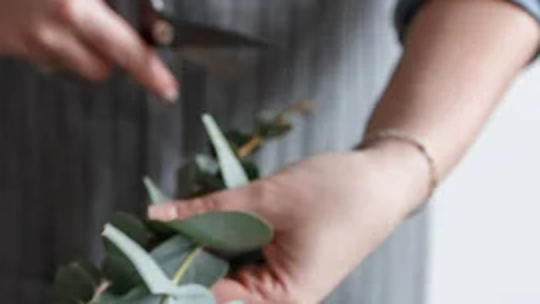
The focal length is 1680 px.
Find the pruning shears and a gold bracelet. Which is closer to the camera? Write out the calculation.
Pruning shears: at (159, 11), depth ≈ 110.2 cm
Gold bracelet: at (419, 147), depth ≈ 98.8 cm
Compare the depths: 98.8 < 110.2
Answer: gold bracelet
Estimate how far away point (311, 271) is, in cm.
91.0
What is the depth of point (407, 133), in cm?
99.3
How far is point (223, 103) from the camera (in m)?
1.204
